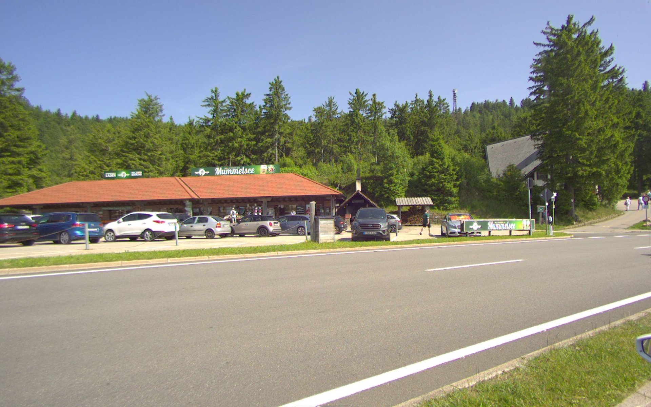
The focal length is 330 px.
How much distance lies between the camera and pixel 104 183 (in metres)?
39.8

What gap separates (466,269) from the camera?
788cm

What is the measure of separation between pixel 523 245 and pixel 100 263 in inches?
543

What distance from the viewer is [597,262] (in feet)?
30.2

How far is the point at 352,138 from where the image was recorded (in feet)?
225

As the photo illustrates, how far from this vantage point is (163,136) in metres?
72.1

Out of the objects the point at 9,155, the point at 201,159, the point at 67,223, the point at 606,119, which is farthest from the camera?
the point at 201,159

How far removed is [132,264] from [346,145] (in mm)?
63631

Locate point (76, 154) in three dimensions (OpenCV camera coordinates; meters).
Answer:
(-42.75, -8.34, 56.82)

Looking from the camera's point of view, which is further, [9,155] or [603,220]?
[9,155]

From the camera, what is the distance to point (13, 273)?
672cm

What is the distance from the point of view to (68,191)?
38.3 metres

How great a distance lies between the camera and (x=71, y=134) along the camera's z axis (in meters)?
64.5

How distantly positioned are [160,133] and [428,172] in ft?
164

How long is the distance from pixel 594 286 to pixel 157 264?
9.29m

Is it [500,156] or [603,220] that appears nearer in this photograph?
[603,220]

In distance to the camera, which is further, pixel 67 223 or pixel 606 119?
pixel 606 119

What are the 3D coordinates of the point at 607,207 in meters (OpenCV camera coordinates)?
(32.51, 0.11, 38.80)

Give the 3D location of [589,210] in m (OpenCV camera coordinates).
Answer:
(28.31, 0.48, 36.10)

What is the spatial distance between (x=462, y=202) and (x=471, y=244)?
2687 centimetres

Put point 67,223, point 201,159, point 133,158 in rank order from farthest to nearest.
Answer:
point 201,159, point 133,158, point 67,223

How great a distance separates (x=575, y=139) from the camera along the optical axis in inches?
1224

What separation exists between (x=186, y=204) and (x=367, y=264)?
100 ft
